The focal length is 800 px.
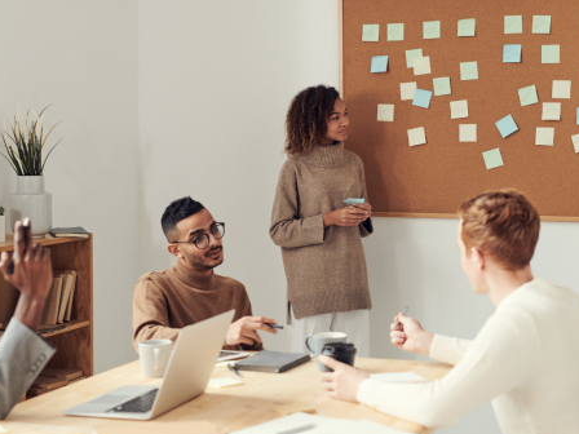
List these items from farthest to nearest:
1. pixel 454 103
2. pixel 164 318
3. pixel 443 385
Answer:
pixel 454 103
pixel 164 318
pixel 443 385

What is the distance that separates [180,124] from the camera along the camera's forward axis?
13.4 feet

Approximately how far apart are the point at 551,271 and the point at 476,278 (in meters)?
2.00

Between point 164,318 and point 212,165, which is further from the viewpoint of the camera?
point 212,165

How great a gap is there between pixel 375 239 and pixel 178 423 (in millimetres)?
2285

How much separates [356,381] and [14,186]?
2.06 metres

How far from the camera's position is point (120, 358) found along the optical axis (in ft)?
13.4

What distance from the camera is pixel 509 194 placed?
1.69 metres

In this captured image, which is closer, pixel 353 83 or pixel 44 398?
pixel 44 398

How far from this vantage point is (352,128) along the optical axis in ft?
12.3

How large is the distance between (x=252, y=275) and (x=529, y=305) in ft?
8.26

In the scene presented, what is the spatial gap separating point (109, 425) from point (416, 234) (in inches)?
92.5

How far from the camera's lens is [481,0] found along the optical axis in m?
3.54

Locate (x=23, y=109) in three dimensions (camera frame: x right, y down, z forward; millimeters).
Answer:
(-1112, -452, 3369)

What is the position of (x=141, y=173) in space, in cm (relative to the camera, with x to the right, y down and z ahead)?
(-77, -22, 416)

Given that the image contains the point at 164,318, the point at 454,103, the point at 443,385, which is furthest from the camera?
the point at 454,103

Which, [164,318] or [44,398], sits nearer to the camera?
[44,398]

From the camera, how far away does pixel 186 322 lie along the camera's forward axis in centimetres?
247

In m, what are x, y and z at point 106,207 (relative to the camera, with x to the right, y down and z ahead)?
(-0.89, -0.05, 3.92)

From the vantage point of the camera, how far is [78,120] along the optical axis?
12.2ft

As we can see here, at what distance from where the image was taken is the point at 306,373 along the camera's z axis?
6.56 ft

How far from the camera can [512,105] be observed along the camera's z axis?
11.6ft

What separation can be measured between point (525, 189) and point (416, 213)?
19.6 inches
